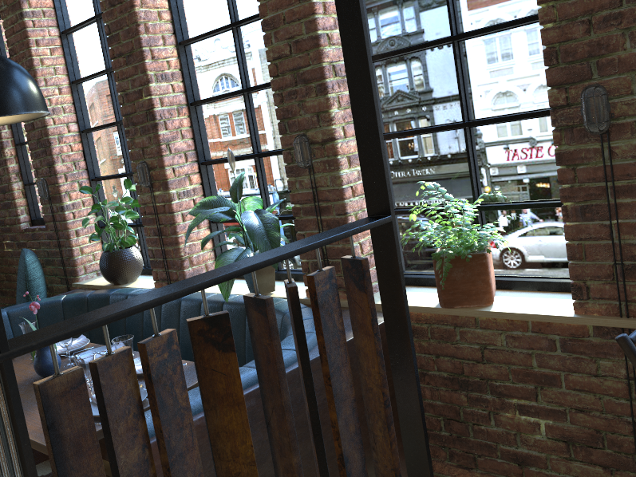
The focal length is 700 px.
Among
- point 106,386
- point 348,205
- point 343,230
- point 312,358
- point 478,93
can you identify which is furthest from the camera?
point 348,205

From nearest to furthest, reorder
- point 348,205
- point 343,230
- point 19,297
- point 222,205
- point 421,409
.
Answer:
point 343,230 → point 421,409 → point 348,205 → point 222,205 → point 19,297

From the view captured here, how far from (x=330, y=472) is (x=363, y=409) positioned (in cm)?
28

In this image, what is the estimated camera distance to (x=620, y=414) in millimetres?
2501

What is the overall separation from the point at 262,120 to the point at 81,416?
296 cm

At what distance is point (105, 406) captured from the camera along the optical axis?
83 cm

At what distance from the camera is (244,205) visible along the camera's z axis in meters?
3.69

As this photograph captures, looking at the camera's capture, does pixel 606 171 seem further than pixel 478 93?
No

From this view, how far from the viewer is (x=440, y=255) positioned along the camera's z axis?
2747mm

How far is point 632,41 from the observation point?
7.26 feet

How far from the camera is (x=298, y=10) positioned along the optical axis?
2.97m

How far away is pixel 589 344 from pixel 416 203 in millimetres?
958

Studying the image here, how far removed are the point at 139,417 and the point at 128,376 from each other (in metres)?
0.06

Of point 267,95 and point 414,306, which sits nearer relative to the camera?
point 414,306

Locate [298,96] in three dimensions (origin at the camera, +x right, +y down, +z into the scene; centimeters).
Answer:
(-9, -62, 307)

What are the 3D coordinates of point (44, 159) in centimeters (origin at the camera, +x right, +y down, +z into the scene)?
(-188, -54, 465)

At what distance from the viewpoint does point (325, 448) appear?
8.47 feet

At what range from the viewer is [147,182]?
3870mm

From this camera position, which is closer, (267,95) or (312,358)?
(312,358)

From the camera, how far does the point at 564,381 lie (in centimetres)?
260

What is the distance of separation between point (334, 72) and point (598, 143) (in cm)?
112

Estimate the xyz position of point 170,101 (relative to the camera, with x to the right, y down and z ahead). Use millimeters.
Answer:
(-821, -763, 3840)

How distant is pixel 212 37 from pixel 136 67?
45cm
